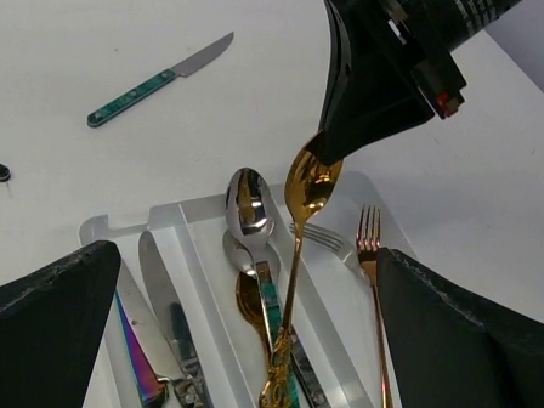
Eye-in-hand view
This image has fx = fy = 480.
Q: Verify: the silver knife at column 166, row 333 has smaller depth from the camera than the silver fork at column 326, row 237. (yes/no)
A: Yes.
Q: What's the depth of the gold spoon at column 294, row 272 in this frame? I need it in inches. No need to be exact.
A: I'd say 14 inches.
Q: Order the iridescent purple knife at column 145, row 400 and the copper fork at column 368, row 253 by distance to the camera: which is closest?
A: The iridescent purple knife is the nearer one.
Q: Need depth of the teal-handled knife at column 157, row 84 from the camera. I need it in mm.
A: It's roughly 489 millimetres from the lens.
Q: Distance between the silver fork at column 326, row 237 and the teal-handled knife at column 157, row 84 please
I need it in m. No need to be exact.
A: Somewhere around 0.23 metres.
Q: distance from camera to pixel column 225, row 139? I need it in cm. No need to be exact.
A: Roughly 48 centimetres from the viewpoint.
